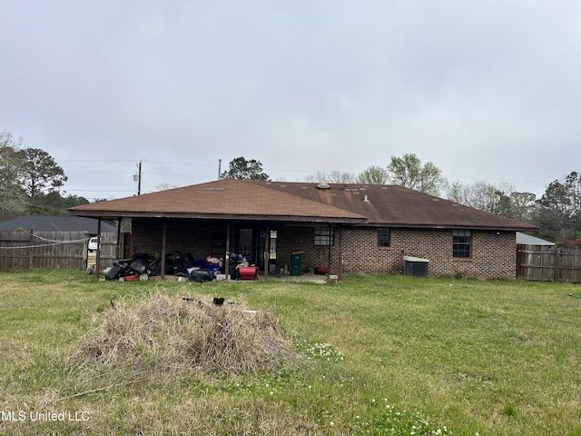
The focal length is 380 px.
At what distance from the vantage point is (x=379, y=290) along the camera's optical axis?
38.4ft

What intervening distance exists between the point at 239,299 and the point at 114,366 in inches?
162

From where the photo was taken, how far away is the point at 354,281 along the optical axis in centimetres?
1373

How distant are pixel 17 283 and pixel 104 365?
955 cm

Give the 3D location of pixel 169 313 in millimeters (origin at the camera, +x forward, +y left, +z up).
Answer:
(5230, 1681, -1328)

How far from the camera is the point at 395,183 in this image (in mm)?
43500

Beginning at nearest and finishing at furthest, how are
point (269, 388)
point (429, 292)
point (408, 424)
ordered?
1. point (408, 424)
2. point (269, 388)
3. point (429, 292)

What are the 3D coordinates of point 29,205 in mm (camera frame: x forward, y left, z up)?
(39531, 27358, 1285)

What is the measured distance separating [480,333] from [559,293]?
7.69 meters

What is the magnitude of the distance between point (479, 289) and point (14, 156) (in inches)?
1326

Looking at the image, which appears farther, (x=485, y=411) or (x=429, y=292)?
(x=429, y=292)

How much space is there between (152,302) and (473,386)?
14.2ft

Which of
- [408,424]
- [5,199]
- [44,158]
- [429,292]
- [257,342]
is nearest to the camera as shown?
[408,424]

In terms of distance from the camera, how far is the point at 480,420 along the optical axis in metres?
3.50

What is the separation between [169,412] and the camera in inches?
132

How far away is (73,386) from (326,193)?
16.6 m

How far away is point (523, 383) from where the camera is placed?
4.46 meters

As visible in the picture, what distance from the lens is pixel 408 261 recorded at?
51.0 ft

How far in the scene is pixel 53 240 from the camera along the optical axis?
1566 cm

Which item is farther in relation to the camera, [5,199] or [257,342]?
[5,199]

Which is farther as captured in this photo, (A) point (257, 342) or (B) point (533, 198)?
(B) point (533, 198)

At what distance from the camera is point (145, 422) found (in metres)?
3.20

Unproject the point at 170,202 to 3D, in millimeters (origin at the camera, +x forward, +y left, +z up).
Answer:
(13586, 4333, 572)
